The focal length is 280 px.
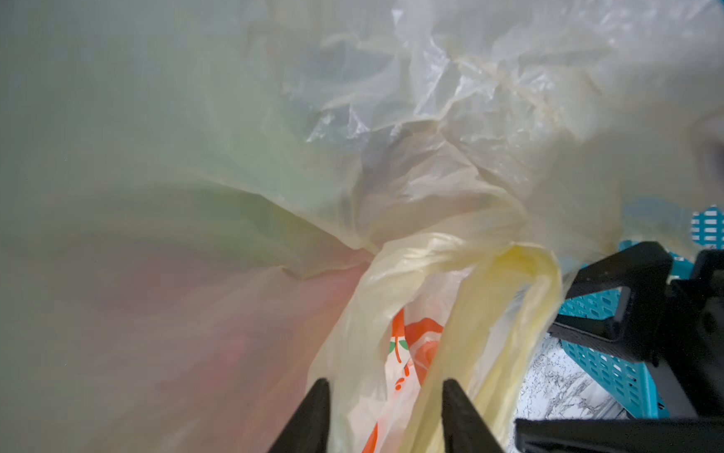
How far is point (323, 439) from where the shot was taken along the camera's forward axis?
0.270 feet

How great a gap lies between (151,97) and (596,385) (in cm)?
56.7

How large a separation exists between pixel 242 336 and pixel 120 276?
73 millimetres

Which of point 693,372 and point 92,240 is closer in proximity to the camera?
point 693,372

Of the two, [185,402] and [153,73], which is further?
[185,402]

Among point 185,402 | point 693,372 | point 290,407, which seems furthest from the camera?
point 290,407

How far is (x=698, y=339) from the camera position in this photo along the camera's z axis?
10.2 cm

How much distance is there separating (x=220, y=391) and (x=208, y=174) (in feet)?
0.434

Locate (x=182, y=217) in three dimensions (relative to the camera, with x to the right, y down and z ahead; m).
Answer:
(-0.103, -0.004, 0.169)

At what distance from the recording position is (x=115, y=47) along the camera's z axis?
0.150 metres

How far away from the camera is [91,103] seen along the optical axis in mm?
150

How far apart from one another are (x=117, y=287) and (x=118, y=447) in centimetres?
9.3

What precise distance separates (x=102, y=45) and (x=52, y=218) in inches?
3.27

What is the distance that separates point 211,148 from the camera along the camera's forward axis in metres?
0.169

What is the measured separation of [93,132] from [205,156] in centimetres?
4.8

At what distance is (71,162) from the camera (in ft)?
0.492

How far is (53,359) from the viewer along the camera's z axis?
0.519 ft

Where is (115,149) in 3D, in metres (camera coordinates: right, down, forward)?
(-0.127, -0.037, 0.155)

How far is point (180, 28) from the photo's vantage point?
0.515 ft

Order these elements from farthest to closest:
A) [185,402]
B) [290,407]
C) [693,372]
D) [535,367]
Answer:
[535,367]
[290,407]
[185,402]
[693,372]

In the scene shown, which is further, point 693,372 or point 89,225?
point 89,225

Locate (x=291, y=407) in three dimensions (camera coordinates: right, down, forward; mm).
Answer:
(-51, 126, 206)

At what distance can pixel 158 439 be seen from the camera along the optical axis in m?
0.181
